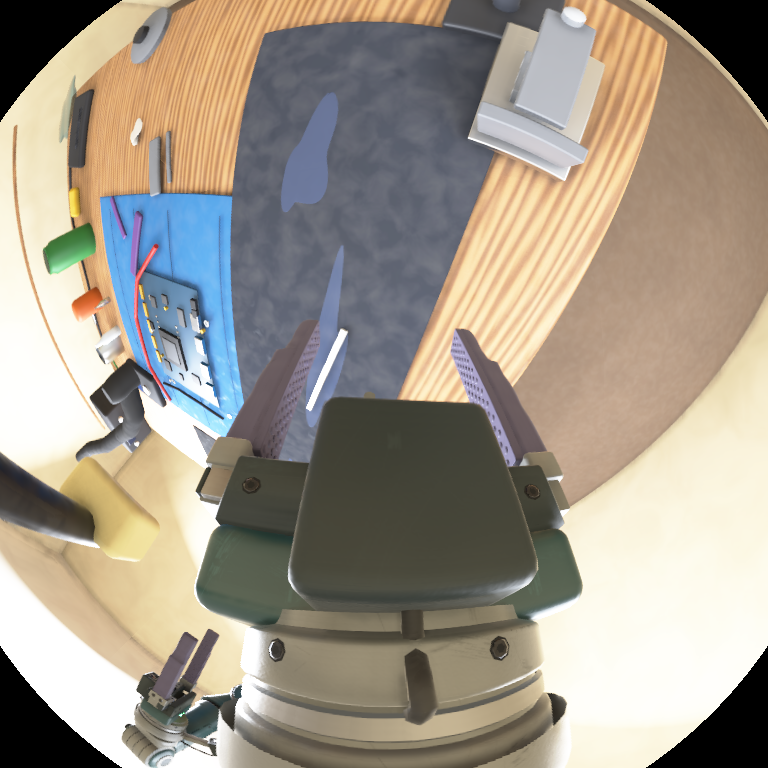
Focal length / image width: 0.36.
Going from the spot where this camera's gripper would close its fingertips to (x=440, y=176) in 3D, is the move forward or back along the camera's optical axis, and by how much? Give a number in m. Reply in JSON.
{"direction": "forward", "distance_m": 0.145}

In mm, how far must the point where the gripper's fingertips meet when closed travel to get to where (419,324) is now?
319

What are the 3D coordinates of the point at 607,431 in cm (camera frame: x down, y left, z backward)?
(27.8, -130.6, -125.7)

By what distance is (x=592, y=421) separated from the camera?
1.259 metres

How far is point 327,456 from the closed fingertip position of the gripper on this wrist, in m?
0.133

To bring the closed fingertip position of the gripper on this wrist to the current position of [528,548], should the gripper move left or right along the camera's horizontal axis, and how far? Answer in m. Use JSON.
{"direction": "right", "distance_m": 0.017}

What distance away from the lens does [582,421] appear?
1283mm

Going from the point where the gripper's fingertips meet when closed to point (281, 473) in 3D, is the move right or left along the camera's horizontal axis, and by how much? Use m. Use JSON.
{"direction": "left", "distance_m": 0.026}

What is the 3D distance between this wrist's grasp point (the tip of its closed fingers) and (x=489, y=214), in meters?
0.307

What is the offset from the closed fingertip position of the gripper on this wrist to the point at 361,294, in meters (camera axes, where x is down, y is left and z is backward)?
(-0.126, 0.041, -0.303)

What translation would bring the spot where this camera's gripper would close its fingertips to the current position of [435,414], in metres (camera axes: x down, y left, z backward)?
(0.034, -0.007, 0.118)

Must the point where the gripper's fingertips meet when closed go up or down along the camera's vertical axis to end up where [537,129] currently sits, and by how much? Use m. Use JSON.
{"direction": "up", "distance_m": 0.223}

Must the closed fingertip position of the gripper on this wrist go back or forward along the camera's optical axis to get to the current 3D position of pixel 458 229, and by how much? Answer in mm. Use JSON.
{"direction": "forward", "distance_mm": 187}

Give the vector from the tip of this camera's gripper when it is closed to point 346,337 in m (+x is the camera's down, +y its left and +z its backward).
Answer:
(-0.061, 0.074, -0.370)

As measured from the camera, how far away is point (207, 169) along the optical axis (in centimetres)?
37.6

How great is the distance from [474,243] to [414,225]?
0.305 ft

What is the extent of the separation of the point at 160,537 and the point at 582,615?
3354 mm

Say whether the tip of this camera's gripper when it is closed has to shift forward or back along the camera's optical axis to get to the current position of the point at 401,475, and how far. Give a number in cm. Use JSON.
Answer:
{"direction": "back", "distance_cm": 12.9}

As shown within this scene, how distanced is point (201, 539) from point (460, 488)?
280.4 cm

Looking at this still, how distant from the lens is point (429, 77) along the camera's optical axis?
212 millimetres
